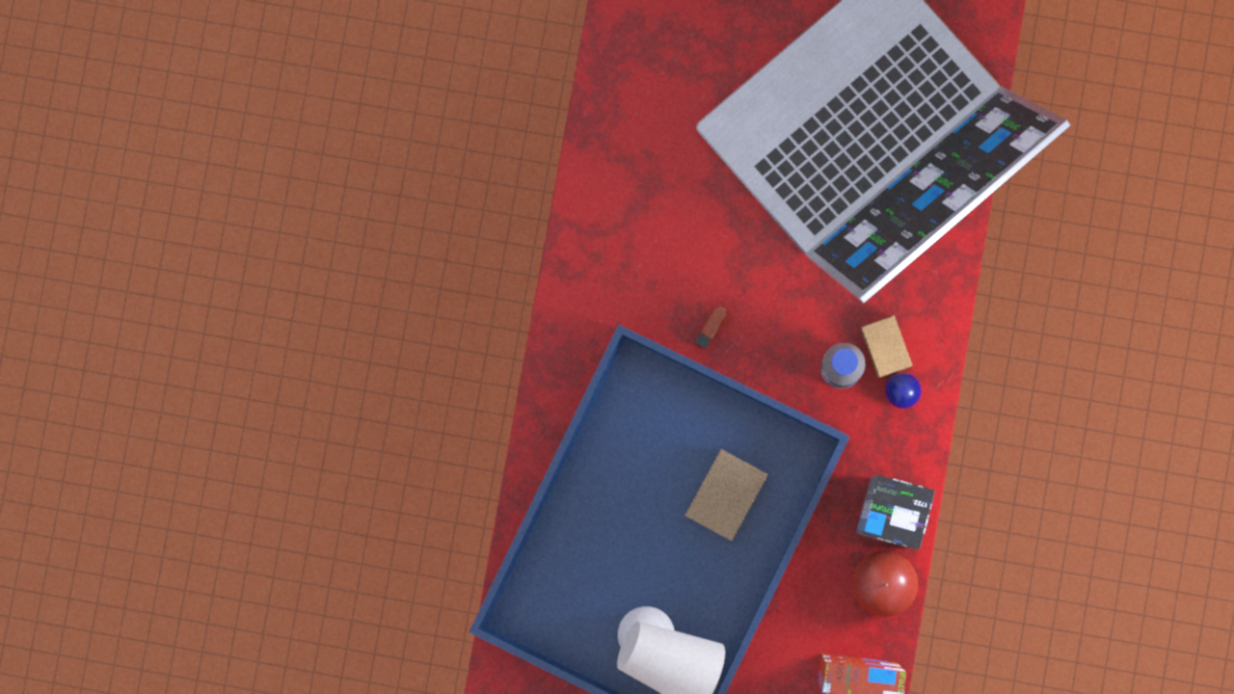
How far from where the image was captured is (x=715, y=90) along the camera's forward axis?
121.31 inches

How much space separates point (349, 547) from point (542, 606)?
0.754 metres

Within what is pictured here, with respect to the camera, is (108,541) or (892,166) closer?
(892,166)

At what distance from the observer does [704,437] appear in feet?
10.011

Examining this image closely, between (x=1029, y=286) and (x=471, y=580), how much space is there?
91.7cm

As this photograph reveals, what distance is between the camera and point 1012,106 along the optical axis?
2.989 meters

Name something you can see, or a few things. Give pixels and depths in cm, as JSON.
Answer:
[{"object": "laptop", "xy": [874, 137], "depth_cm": 305.5}]

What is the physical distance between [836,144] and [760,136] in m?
0.092

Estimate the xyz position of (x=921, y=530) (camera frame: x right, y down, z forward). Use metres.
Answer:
(0.339, 0.205, 2.847)

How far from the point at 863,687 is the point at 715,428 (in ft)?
1.269

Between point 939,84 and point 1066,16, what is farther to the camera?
point 1066,16

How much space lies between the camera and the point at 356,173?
12.386ft

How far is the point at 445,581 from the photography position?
12.231 ft

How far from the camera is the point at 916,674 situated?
368.3 cm

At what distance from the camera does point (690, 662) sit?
291.3 centimetres

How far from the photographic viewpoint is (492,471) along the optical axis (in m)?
3.735

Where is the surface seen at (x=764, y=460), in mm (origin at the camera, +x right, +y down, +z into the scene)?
(175, 135, 3046)
